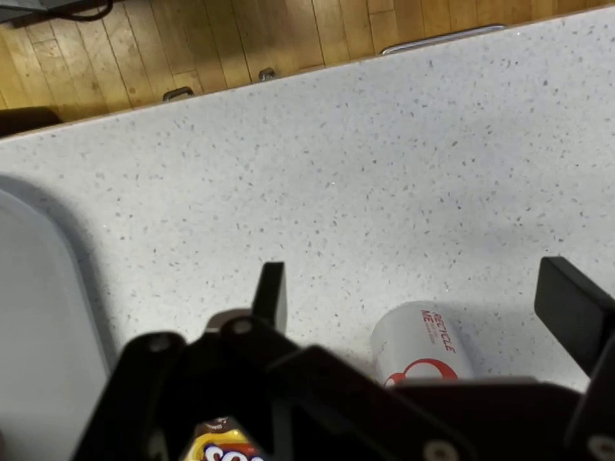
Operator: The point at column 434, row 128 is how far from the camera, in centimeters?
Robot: roughly 26.4 centimeters
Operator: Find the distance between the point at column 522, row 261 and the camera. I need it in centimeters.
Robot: roughly 29.3 centimeters
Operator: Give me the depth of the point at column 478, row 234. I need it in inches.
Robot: roughly 11.3 inches
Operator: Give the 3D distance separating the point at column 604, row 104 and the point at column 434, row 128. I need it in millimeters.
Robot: roughly 95 millimeters
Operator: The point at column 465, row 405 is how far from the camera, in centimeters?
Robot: roughly 8.7 centimeters
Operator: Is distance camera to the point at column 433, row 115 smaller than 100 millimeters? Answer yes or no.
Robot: no
